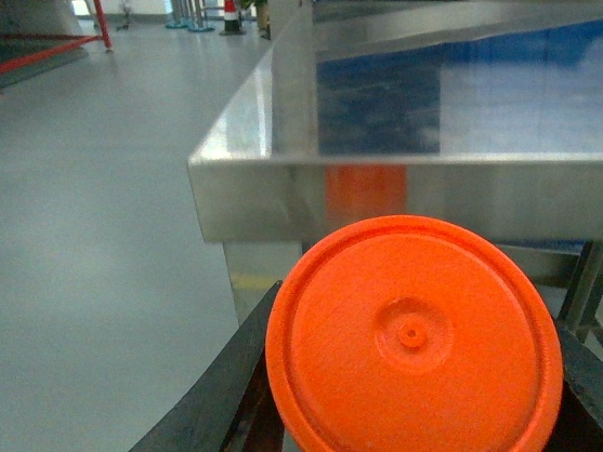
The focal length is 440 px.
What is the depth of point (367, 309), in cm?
6.8
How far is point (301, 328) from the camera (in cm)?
6.7
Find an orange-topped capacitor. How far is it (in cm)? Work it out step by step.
Location: (413, 339)
Edges: (267, 333), (555, 333)
Apparent size = 555 - 267 = 288 px
True size ~ 4.4 cm
Distance from the camera = focal length * true size / apparent size = 440 * 4.4 / 288 = 6.7 cm
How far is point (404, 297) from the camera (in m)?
0.068
